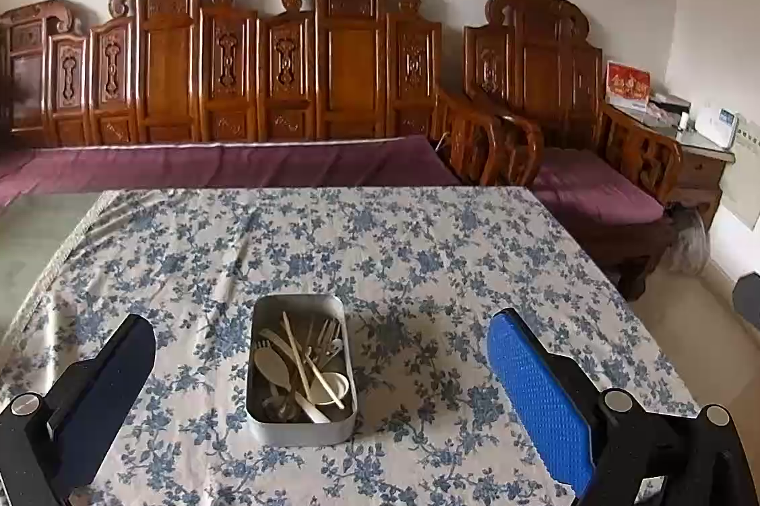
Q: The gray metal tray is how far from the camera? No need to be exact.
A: 58 cm
